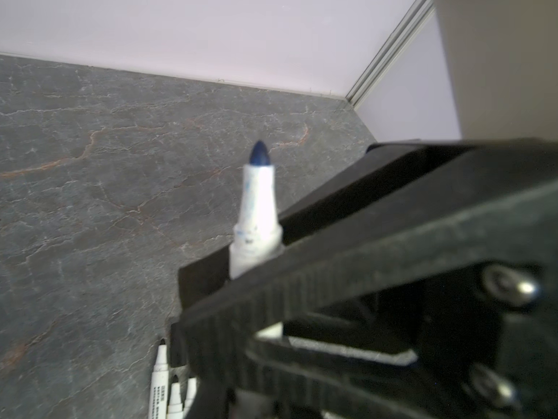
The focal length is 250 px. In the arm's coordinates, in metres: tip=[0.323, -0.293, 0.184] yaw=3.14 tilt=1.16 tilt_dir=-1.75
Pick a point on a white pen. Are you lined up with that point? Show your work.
White pen: at (159, 376)
Spot straight below the gripper: (245, 349)
Gap right in the picture ≈ -0.017 m
Gap up in the picture ≈ 0.004 m
Picture right, in the arm's axes = (cos(yaw), sin(yaw)) = (cos(3.14), sin(3.14)) = (-1.000, 0.002)
Picture up, in the arm's axes = (-sin(yaw), cos(yaw)) = (-0.002, -1.000)
Move = gap right * picture right + gap up * picture up = -0.017 * (-1.000, 0.002) + 0.004 * (-0.002, -1.000) = (0.017, -0.004) m
Target = tip + move = (0.323, -0.293) + (0.017, -0.004) = (0.340, -0.297) m
Distance to move = sqrt(0.017^2 + (-0.004)^2) = 0.017 m
Lined up (within 0.02 m)? 0.017 < 0.02, so yes
